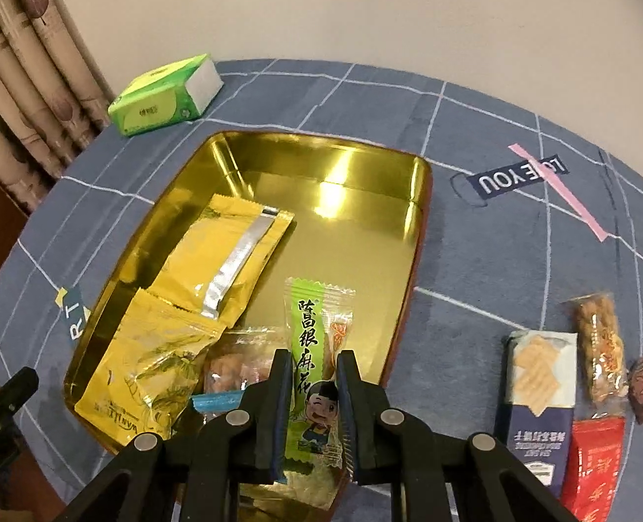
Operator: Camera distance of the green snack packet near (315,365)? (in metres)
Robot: 0.114 meters
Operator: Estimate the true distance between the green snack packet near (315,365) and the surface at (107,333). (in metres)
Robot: 0.149 meters
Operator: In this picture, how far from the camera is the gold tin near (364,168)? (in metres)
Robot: 0.215 meters
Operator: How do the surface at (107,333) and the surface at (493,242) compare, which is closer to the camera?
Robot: the surface at (107,333)
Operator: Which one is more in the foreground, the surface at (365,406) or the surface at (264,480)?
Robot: the surface at (264,480)
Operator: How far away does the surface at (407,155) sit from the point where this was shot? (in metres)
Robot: 0.186 meters
